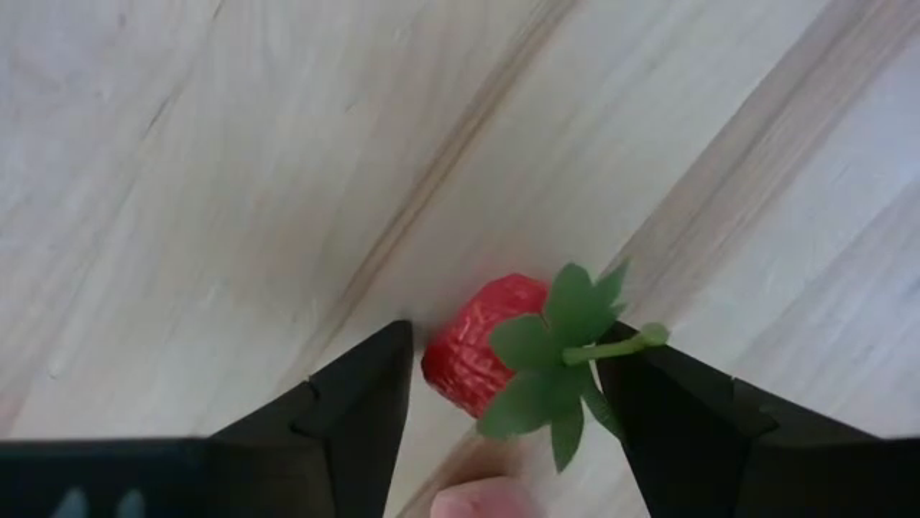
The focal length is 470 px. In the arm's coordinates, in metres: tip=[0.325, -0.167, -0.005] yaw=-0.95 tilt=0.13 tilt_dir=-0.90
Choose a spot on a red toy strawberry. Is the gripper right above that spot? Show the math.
Red toy strawberry: pixel (482, 344)
Where the gripper would land: (506, 344)
Gap right in the picture ≈ -0.007 m
Gap up in the picture ≈ 0.005 m
Picture right, in the arm's axes = (cos(yaw), sin(yaw)) = (cos(-0.95), sin(-0.95)) = (0.582, -0.813)
Picture up, in the arm's axes = (-sin(yaw), cos(yaw)) = (0.813, 0.582)
Move = gap right · picture right + gap up · picture up = -0.007 · (0.582, -0.813) + 0.005 · (0.813, 0.582) = (0.000, 0.009) m
New position = tip + move = (0.325, -0.167) + (0.000, 0.009) = (0.325, -0.158) m
Distance to move = √(0.000² + 0.009²) = 0.009 m
Lined up (within 0.02 m)? 0.009 < 0.02, so yes
